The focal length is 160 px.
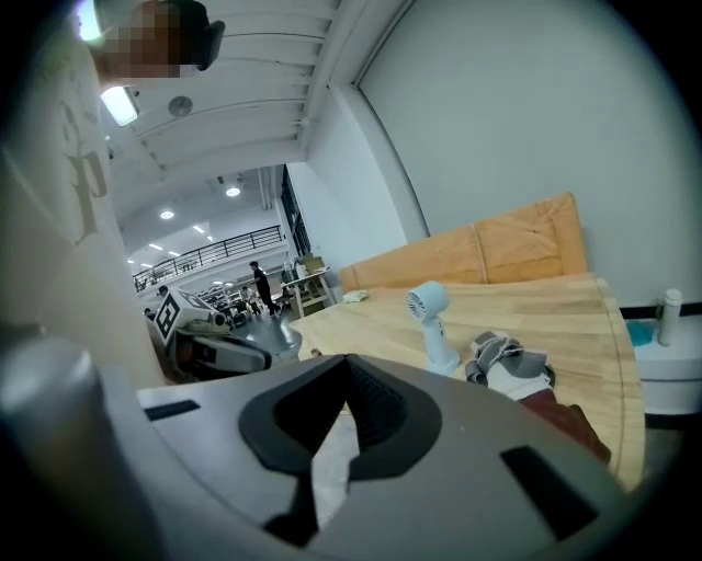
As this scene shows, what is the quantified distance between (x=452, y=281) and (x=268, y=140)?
103.00 inches

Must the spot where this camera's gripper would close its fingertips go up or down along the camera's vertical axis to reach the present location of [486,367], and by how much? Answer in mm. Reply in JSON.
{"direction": "down", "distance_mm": 94}

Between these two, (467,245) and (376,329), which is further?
(467,245)

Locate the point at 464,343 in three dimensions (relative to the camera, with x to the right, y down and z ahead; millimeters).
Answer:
(265, 159, 320)

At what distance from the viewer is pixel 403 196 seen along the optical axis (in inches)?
41.59

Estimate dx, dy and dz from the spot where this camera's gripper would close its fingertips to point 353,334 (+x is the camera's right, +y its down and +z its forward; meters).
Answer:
(0.025, 0.177, 0.503)

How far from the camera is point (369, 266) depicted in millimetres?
1458

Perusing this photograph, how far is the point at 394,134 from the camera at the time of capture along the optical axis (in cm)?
100.4

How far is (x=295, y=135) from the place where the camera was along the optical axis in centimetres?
183.4

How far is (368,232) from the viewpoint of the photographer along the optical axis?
1.395m

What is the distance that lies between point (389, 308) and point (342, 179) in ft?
4.270

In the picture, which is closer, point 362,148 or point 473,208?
point 473,208

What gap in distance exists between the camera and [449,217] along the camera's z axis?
91.2 cm

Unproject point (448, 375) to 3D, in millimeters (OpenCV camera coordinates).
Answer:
(184, 188, 254)

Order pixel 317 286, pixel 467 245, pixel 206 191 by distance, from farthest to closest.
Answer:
pixel 206 191 > pixel 317 286 > pixel 467 245

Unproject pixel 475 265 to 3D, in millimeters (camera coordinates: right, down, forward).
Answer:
(569, -39, 641)

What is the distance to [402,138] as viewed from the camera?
96.8 centimetres

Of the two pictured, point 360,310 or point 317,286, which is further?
point 317,286

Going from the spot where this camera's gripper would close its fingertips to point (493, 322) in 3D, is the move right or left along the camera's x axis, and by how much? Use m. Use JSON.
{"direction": "right", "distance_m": 0.374}

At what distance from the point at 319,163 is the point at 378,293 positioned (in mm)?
1688

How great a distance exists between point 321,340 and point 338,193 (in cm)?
149.1

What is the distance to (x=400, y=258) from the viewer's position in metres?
1.066

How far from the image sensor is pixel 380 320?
662 millimetres

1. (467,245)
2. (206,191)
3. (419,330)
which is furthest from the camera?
(206,191)

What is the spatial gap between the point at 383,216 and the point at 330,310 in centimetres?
77.5

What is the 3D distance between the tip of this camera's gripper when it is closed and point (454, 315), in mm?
504

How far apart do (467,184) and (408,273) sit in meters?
0.635
